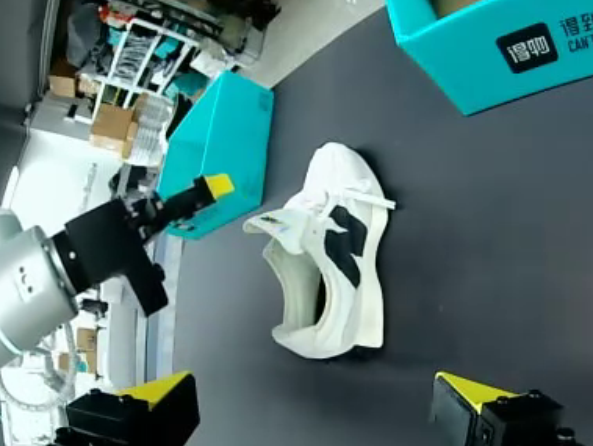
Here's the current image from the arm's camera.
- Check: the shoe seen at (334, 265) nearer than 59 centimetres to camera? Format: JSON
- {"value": true}
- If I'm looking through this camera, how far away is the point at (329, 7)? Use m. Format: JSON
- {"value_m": 2.306}
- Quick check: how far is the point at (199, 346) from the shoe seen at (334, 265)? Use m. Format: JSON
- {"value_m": 0.567}
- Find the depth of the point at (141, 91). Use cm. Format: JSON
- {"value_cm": 366.1}
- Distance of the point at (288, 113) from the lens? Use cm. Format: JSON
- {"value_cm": 67.1}
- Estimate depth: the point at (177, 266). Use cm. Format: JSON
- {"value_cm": 101.9}
